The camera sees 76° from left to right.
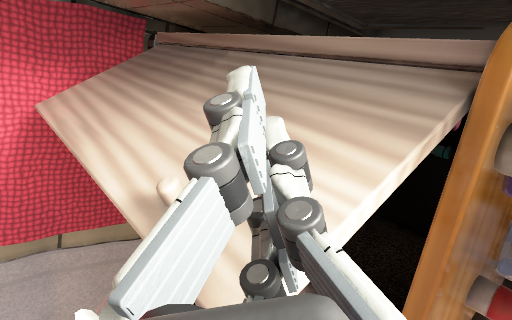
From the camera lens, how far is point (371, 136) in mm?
244

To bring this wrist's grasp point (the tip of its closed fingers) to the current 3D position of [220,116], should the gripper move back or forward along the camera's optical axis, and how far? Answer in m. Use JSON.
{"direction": "back", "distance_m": 0.039}

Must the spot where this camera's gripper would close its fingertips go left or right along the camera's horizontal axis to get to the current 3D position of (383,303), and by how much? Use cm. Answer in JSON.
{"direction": "right", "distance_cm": 2.4}

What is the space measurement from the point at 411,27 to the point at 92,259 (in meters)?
0.897

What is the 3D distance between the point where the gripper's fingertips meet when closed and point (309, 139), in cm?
11.7

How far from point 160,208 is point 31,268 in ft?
2.322

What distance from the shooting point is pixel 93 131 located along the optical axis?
416 mm

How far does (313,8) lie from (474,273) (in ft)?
1.635

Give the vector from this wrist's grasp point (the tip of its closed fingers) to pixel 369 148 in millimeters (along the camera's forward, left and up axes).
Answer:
(80, -75, 5)

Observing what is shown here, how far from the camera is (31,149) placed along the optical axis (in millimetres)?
687

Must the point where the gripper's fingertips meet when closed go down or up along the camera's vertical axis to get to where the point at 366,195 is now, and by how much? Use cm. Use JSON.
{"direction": "down", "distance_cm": 2.5}

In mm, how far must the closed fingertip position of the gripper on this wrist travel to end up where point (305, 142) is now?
114

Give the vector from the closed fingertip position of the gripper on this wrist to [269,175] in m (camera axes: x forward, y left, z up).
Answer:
(-0.032, 0.001, -0.009)

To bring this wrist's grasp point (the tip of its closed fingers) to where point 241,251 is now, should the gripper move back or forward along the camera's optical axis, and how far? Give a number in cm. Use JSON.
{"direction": "forward", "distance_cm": 3.8}

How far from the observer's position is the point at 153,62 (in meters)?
0.610

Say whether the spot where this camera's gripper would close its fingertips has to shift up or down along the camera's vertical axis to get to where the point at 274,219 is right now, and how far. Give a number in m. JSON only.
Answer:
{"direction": "down", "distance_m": 0.023}

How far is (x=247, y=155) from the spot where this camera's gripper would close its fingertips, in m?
0.060

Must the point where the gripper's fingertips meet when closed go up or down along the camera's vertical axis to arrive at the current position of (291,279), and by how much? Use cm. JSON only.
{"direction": "down", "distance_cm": 5.0}

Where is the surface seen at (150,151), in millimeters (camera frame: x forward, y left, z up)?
(327, 105, 8)

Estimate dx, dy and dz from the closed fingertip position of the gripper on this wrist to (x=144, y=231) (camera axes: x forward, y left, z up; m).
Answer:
(0.078, 0.085, -0.054)
